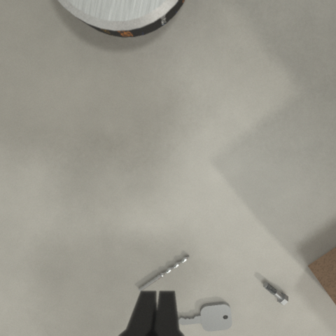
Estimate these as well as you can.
(1) The gripper needs to line up with the key; what side-to-side move does that take? Answer in centimeters.
Solution: I'd say 3.1 cm right.
(2) After going 7.9 cm forward, am I still short of the bolt? Return a boolean.
Solution: True
(3) What's the horizontal offset of the bolt from the tool tip in this view? Answer in centimeters.
Solution: Close to 8.1 cm right.
(4) Tell me if the tool tip is pointed at the drill bit with no more than 3 cm of miss. Return a boolean.
Solution: False
(5) If I'm looking through this camera, how far away is the drill bit? Answer in centimeters.
Solution: Approximately 24.5 cm.
